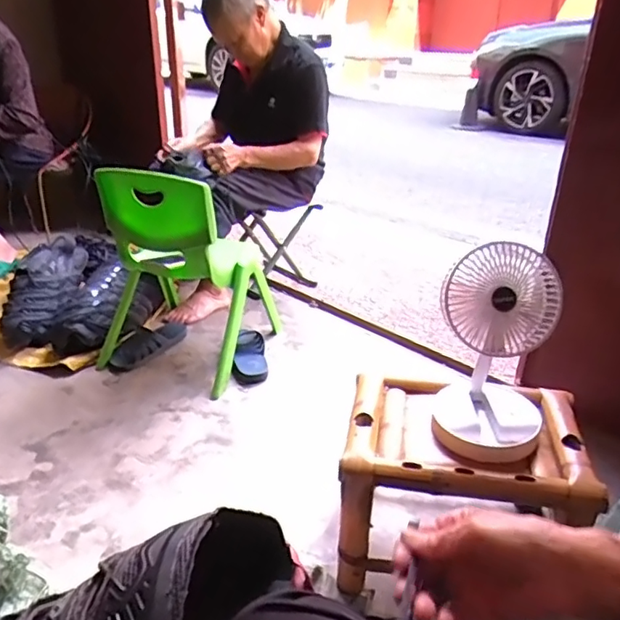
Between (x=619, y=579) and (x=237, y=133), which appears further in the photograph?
(x=237, y=133)

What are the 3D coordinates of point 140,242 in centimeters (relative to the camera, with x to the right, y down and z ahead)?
(-40.7, -16.3, 136.3)

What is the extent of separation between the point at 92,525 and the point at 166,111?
58.18 inches

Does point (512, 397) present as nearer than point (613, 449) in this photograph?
Yes

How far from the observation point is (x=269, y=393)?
1.431 m

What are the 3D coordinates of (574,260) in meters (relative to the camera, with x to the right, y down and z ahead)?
(0.590, -0.109, 1.264)

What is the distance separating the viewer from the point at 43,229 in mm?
2345

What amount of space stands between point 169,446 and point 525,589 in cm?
98.6

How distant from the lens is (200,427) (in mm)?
1300

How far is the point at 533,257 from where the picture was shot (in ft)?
2.695

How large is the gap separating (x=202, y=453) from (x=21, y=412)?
463 mm

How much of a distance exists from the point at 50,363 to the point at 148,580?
4.066 feet

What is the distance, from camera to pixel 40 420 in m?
1.301

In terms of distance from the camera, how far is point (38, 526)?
1046 mm

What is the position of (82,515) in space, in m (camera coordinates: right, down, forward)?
(-0.428, 0.386, 1.068)

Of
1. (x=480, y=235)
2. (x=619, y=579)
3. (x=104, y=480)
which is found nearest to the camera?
(x=619, y=579)

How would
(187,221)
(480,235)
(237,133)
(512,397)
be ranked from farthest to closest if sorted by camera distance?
1. (480,235)
2. (237,133)
3. (187,221)
4. (512,397)

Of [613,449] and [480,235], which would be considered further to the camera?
[480,235]

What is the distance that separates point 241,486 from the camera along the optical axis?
1.121m

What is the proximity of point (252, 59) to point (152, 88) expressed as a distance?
20.98 inches

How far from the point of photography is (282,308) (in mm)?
1843

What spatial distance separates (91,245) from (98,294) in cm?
64.2

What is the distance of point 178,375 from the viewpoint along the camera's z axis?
4.941 ft
